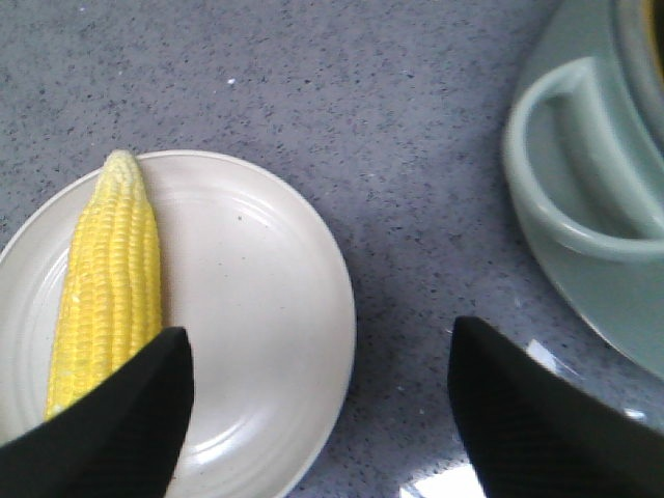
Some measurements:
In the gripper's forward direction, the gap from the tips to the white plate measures 6 in.
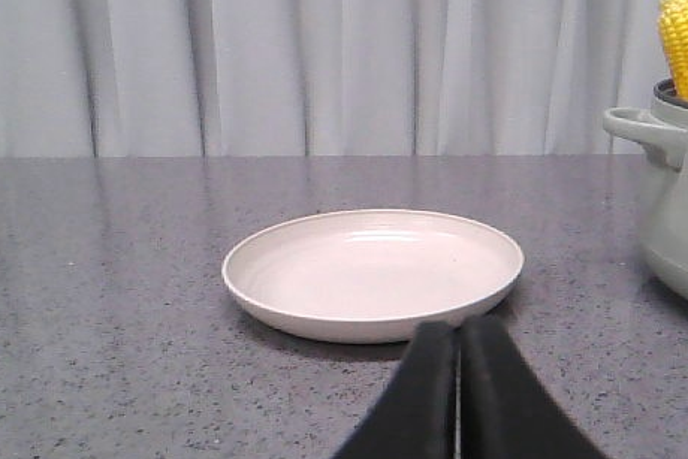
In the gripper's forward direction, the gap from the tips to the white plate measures 14 in.
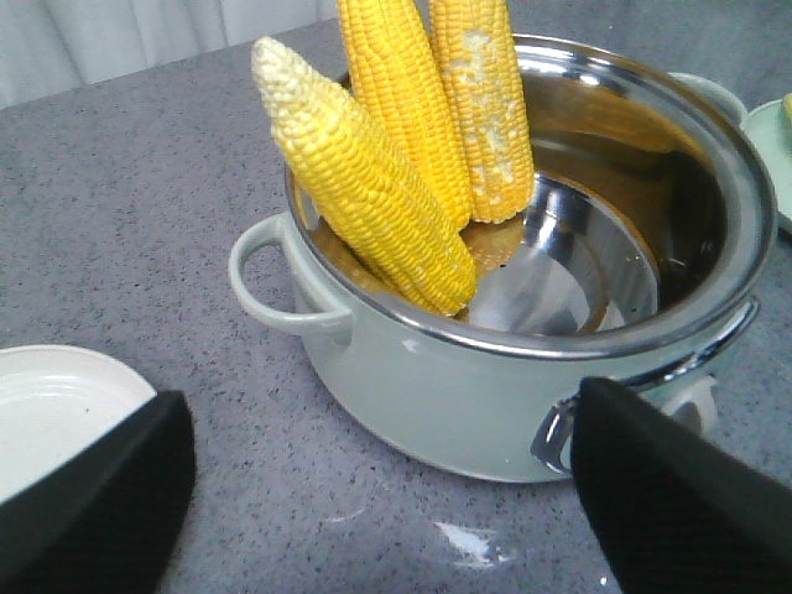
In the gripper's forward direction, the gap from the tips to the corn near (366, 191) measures 6 in.
